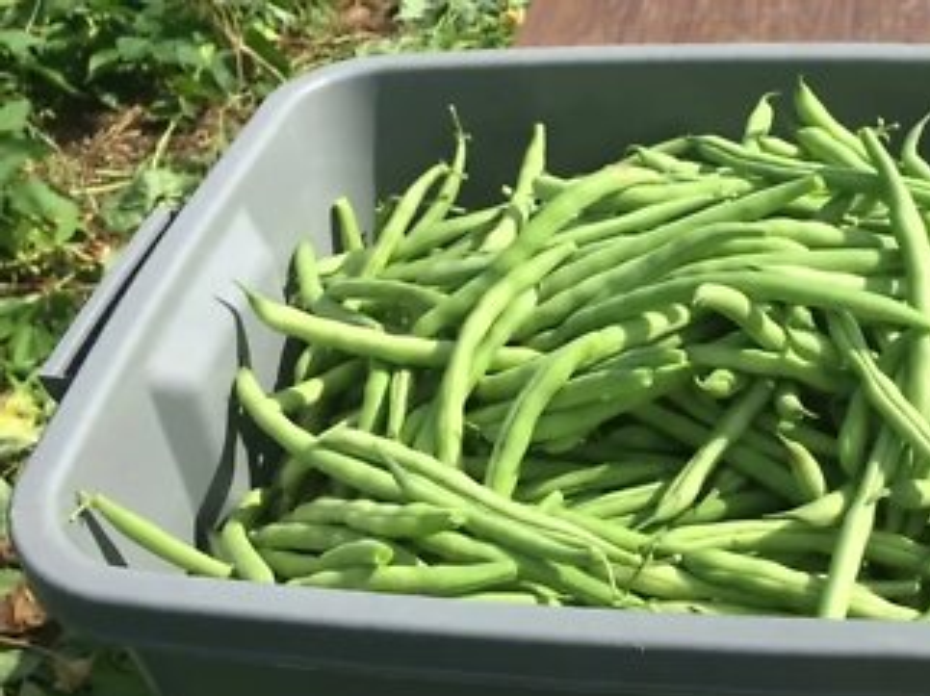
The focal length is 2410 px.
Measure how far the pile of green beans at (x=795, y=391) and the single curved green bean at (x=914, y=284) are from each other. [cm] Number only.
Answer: 6.2
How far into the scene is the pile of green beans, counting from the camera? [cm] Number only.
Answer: 93.7
